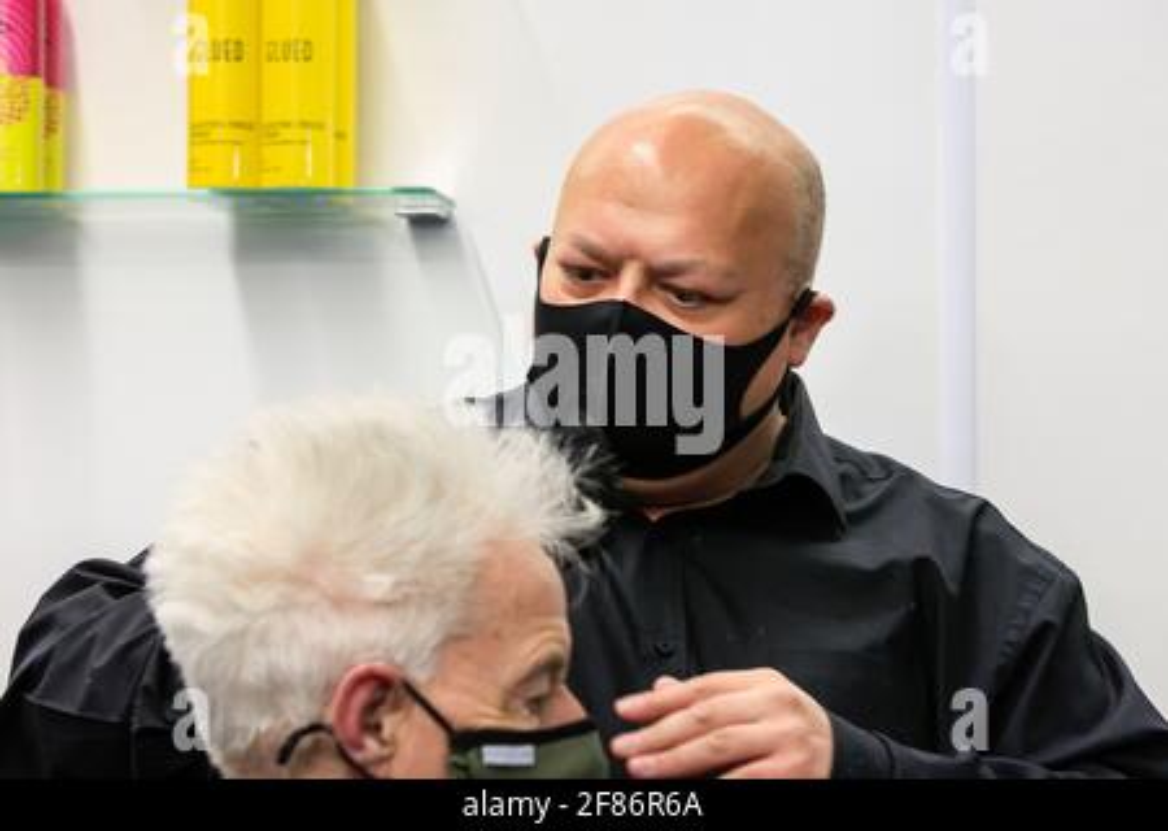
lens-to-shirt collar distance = 1.2 meters.
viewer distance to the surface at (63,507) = 1.4 meters.
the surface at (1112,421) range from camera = 1.3 meters.
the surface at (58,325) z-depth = 1.4 meters.
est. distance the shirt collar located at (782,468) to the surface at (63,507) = 0.5 meters.
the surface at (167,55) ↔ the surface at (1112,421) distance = 0.6 meters.
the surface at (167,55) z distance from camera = 1.4 meters.
